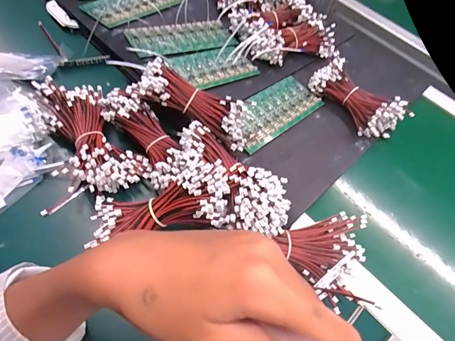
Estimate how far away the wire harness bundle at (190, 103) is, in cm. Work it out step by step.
Endpoints: (141, 76), (245, 139)
Actual size ~ 17.0 cm
Size in the image = sqrt((245 - 141)**2 + (139 - 76)**2) = 122 px
Focal length ~ 310 px
Distance from the camera = focal length * actual size / size in the image = 310 * 17.0 / 122 = 43.2 cm
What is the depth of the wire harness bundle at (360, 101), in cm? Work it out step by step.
Endpoints: (318, 69), (390, 136)
Actual size ~ 17.3 cm
Size in the image = sqrt((390 - 318)**2 + (136 - 69)**2) = 98 px
Distance from the camera = focal length * actual size / size in the image = 310 * 17.3 / 98 = 54.7 cm
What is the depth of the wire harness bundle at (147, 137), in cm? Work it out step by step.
Endpoints: (102, 99), (165, 187)
Actual size ~ 14.6 cm
Size in the image = sqrt((165 - 102)**2 + (187 - 99)**2) = 108 px
Distance from the camera = focal length * actual size / size in the image = 310 * 14.6 / 108 = 41.9 cm
